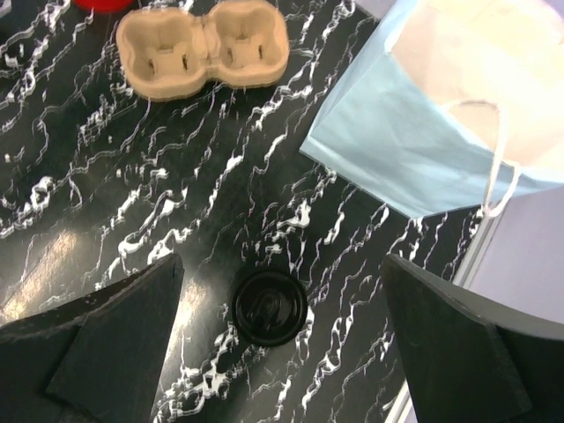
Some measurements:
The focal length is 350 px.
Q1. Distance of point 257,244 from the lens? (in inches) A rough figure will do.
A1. Its depth is about 19 inches.

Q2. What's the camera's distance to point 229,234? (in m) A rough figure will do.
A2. Point 229,234 sits about 0.48 meters away.

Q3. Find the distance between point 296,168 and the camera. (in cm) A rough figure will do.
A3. The depth is 51 centimeters.

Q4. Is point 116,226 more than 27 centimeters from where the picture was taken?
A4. yes

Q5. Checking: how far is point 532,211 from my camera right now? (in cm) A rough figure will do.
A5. Estimated at 56 centimeters.

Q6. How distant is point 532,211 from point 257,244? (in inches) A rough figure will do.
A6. About 18 inches.

